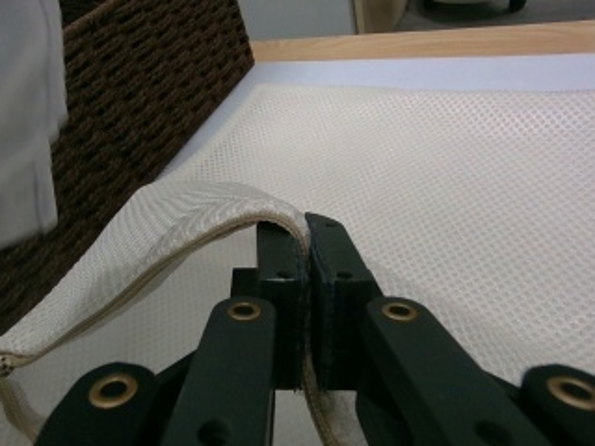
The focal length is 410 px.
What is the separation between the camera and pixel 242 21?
37.4cm

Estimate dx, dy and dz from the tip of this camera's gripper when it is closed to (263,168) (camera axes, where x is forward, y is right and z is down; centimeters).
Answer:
(17.4, -2.4, -4.5)

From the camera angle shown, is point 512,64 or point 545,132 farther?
point 512,64

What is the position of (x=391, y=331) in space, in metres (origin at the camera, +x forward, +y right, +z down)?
(0.067, 0.015, 0.018)

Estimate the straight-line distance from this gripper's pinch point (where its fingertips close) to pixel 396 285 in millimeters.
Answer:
105

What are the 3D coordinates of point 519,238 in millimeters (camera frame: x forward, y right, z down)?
(205, 107, 8)

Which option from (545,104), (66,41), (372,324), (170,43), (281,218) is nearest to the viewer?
(372,324)

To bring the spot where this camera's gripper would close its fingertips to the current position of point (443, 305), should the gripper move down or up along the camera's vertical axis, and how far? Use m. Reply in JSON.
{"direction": "down", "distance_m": 0.031}

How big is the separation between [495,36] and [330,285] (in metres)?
0.380

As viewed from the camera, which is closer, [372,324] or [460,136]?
[372,324]

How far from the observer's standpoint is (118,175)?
280 millimetres

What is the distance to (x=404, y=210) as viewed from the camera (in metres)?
0.233

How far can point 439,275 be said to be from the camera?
7.91 inches

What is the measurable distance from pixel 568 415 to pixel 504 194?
191mm

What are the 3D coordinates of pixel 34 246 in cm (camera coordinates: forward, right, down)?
(23.5, -16.3, 1.4)

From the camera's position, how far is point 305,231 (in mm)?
101

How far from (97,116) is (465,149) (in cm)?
23.6

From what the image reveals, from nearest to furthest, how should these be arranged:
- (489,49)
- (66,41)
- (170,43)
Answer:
(66,41) → (170,43) → (489,49)

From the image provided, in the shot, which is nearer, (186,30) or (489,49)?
(186,30)

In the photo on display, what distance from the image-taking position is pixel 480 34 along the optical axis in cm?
37.9

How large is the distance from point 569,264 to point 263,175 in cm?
17.9

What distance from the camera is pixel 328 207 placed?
0.811 ft

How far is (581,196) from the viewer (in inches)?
8.40

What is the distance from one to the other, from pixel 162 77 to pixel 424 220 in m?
0.219

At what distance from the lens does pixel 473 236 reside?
211 millimetres

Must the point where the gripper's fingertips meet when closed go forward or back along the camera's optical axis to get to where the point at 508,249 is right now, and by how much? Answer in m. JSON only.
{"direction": "forward", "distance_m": 0.090}

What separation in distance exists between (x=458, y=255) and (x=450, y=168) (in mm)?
63
